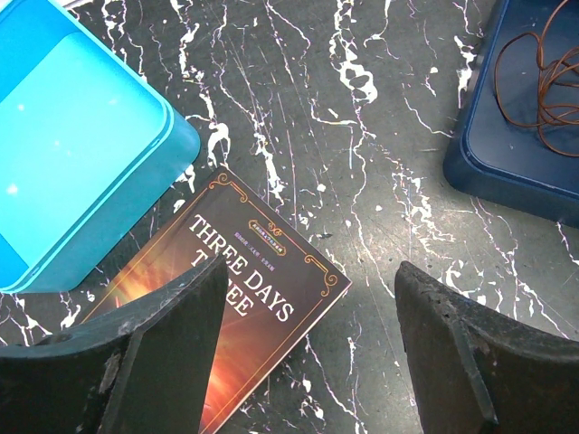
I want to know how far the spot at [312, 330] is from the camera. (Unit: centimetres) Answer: 30.1 cm.
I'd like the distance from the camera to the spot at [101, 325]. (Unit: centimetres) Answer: 8.7 cm.
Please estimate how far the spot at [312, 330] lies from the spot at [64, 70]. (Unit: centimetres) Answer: 32.7 cm.
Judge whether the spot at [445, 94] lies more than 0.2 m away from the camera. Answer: Yes.
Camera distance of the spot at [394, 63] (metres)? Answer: 0.325 m.
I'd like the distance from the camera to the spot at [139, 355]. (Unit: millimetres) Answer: 79 mm.
